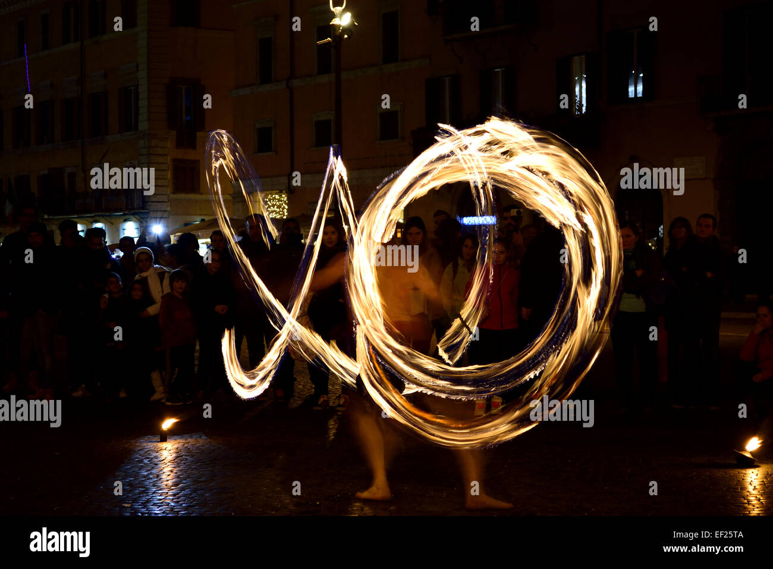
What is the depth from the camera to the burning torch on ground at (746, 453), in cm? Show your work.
Edge pixels: (753, 436), (753, 467)
Actual size parallel to the image plane ≈ 23.3 cm
Size in the image = 467 - 436 = 31 px
Focal length ≈ 970 px
Distance from the camera = focal length · actual size / size in the image = 970 · 23.3 / 31 = 729.1 cm
